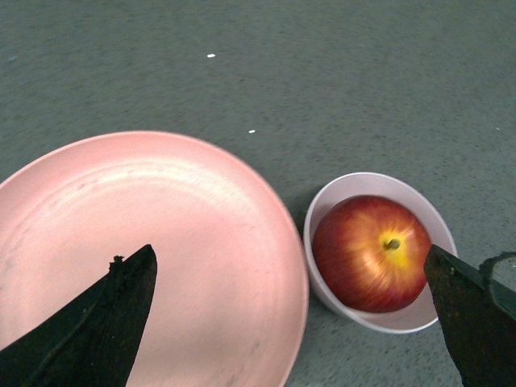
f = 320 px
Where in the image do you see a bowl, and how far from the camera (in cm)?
<403, 322>, 21.3 cm

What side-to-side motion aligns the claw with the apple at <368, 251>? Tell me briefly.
5.9 cm to the right, approximately.

